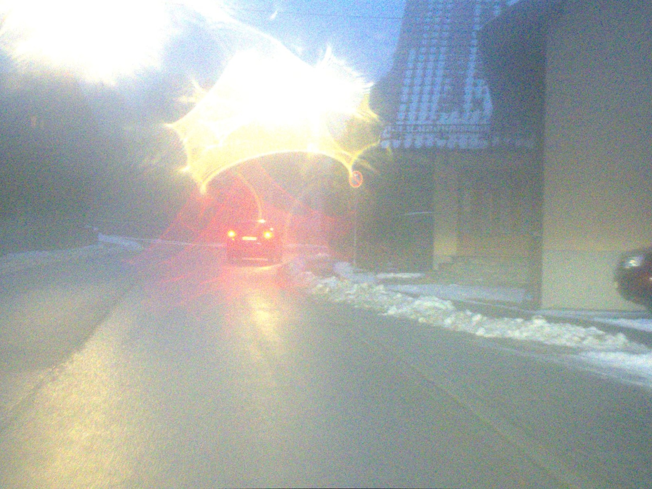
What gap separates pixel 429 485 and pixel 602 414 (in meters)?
3.72

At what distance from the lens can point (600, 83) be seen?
911 inches

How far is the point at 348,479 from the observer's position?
8479 millimetres

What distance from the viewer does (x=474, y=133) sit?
99.2ft

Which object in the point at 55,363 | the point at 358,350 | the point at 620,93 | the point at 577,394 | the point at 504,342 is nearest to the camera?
the point at 577,394

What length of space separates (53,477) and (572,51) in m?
16.5

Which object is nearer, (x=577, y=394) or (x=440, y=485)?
(x=440, y=485)

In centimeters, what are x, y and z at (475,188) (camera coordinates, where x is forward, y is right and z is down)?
(3210, 344, -127)

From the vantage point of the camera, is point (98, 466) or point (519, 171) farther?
point (519, 171)

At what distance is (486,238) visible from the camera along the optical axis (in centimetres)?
3201

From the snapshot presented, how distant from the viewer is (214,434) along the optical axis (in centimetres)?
1016

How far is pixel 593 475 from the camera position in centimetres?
845

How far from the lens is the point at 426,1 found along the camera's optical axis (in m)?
35.6

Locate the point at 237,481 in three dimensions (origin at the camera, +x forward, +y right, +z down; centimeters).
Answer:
(837, -53, 141)

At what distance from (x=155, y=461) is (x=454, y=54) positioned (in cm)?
2532

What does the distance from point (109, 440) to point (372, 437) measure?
6.17 feet

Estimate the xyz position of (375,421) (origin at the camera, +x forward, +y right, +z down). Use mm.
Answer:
(10940, 391, 1376)

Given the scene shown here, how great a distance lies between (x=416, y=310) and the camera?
2308 centimetres

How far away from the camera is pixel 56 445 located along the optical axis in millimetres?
9521

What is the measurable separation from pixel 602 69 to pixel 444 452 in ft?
48.6

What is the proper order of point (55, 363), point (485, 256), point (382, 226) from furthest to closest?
point (382, 226) → point (485, 256) → point (55, 363)

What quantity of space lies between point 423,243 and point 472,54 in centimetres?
569

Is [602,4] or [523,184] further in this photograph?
[523,184]
